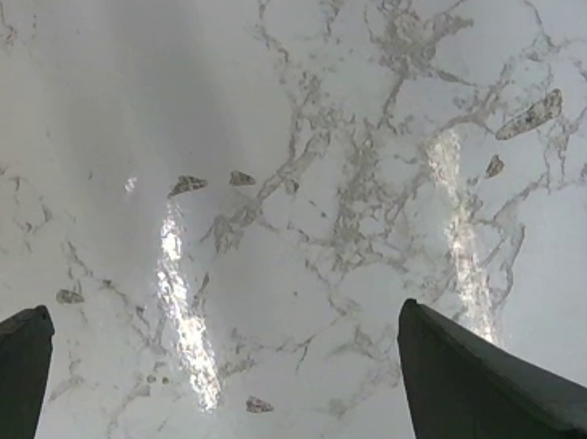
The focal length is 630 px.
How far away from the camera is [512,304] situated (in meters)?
0.249

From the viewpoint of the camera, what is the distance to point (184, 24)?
0.722ft

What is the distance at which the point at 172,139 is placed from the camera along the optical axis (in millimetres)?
227

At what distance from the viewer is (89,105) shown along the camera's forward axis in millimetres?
222

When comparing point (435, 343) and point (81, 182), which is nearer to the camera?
point (435, 343)

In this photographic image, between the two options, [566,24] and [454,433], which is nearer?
[454,433]

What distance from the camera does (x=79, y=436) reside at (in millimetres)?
244

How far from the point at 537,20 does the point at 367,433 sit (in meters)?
0.166

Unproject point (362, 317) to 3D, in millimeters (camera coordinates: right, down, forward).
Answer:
(26, 38, 245)

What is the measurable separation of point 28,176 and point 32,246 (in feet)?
0.088

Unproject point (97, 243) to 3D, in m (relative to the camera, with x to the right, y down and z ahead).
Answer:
(-0.074, 0.009, 0.231)

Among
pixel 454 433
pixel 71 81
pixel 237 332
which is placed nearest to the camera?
pixel 454 433

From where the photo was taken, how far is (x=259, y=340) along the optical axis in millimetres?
243

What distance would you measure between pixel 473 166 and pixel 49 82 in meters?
0.156

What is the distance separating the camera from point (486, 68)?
23.2cm

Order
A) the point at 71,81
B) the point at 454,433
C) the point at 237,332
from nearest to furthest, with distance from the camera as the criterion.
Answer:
1. the point at 454,433
2. the point at 71,81
3. the point at 237,332

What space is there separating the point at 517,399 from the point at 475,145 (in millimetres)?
157

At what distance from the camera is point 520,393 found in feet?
0.309

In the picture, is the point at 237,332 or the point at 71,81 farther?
the point at 237,332

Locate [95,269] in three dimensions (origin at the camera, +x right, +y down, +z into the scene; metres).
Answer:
(-0.075, 0.019, 0.233)

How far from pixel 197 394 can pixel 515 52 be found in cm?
17.3

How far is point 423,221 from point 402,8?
0.076 meters

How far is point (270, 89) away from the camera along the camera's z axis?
227 millimetres
